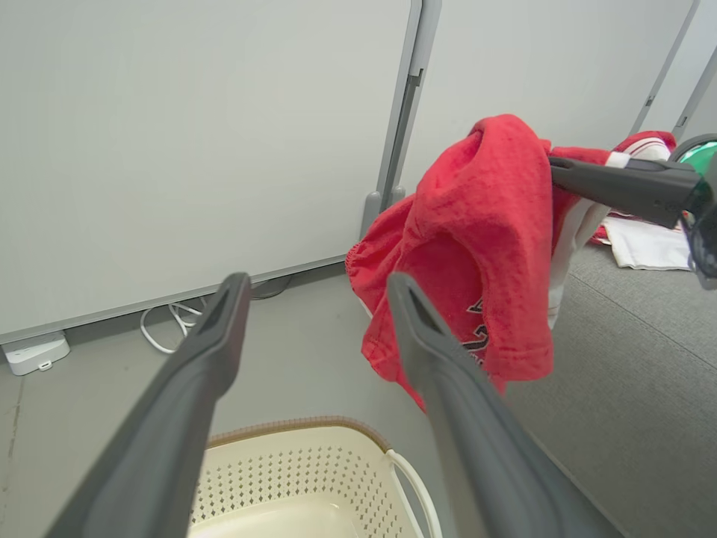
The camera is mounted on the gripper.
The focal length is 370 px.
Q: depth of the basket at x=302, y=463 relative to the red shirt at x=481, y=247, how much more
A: 29.2 cm
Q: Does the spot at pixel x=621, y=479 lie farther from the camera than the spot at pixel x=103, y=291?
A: no
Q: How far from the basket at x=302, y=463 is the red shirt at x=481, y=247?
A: 41.4 cm
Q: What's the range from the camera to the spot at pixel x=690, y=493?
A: 35.7 cm
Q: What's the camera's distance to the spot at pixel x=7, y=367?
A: 59.4 cm
